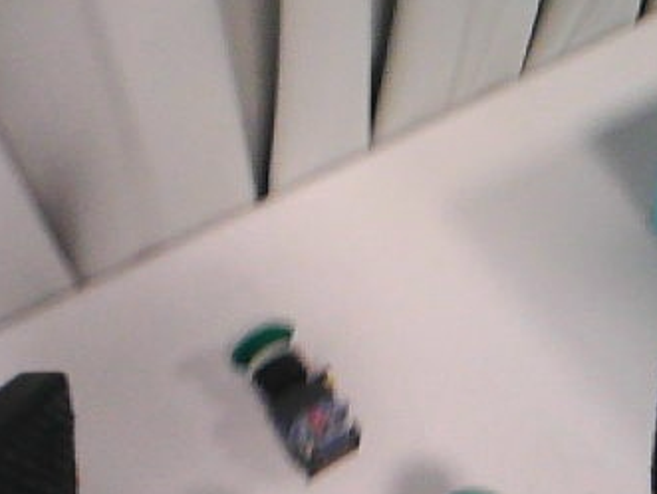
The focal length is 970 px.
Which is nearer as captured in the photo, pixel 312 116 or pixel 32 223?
pixel 32 223

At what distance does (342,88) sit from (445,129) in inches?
4.66

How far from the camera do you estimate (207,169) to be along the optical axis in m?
0.554

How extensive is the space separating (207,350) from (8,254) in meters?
0.118

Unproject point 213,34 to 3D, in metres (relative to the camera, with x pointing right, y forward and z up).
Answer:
(-0.055, 0.463, 0.101)

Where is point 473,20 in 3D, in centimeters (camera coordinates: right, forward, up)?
(8.6, 56.6, 13.4)

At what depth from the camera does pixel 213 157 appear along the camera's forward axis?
21.54 inches

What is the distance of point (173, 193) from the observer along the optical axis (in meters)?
0.556

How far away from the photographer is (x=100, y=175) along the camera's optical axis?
0.518 meters

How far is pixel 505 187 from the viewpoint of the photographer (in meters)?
0.616

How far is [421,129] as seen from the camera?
2.112 feet

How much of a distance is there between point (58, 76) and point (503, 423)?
0.287 meters

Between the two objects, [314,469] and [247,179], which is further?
[247,179]

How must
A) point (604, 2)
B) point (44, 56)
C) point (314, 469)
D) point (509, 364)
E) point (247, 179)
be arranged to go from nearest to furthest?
point (44, 56) → point (314, 469) → point (509, 364) → point (247, 179) → point (604, 2)

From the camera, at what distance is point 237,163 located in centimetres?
56.8

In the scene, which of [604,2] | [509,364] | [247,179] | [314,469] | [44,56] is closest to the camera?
[44,56]

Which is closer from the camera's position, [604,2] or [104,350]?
[104,350]

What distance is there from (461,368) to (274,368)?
0.106 metres

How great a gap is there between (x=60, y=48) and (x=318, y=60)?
5.54 inches

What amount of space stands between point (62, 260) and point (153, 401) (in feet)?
0.320

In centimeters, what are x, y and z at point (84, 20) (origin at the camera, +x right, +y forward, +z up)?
(-10.2, 41.2, 9.5)

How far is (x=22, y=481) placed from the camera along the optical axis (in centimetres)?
9.8

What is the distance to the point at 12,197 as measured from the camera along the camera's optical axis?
0.487 meters
